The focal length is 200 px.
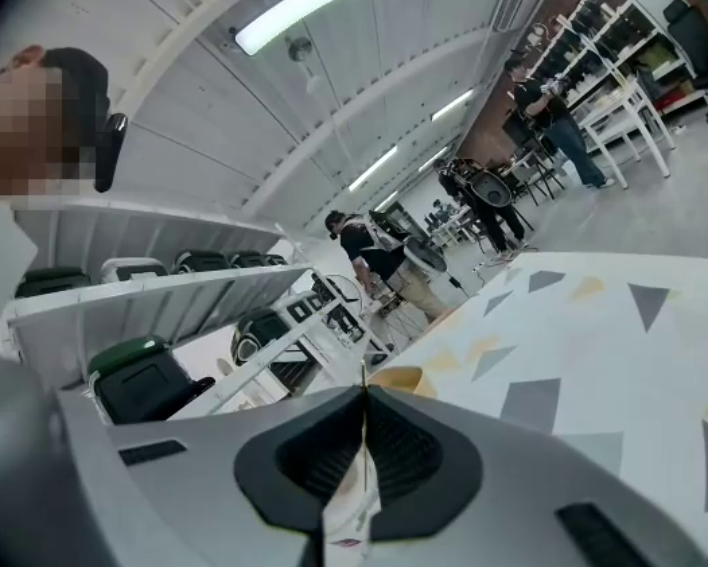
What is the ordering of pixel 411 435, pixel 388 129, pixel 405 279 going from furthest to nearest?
pixel 388 129, pixel 405 279, pixel 411 435

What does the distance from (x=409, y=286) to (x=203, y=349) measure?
377.1 centimetres

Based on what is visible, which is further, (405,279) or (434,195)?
(434,195)

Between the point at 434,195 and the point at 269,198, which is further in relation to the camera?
the point at 434,195

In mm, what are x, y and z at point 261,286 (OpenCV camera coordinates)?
(-664, 19, 1399)

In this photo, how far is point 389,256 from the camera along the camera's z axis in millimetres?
1677

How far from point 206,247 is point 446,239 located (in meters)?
4.63

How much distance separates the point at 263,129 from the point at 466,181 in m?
2.32

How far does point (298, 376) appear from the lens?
4114mm

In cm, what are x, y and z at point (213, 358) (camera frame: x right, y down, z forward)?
(-262.0, 137.5, 324.4)

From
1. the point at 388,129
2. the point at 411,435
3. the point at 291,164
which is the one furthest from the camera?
the point at 388,129

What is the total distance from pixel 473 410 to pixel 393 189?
16.740 ft

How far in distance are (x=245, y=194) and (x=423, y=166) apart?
13.196 feet

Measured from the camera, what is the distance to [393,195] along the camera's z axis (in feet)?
15.30

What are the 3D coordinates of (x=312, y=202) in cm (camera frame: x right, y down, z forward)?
(-83.7, -161.7, 388.4)

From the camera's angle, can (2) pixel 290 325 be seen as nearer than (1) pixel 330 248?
Yes

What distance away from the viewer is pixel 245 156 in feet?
6.45

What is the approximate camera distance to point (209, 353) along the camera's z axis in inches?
127.29

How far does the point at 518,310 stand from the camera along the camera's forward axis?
26.7 centimetres

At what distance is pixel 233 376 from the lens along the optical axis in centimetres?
58.2

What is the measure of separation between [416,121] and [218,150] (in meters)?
3.87

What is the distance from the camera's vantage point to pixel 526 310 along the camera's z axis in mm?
250

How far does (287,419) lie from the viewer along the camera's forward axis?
2.62 inches
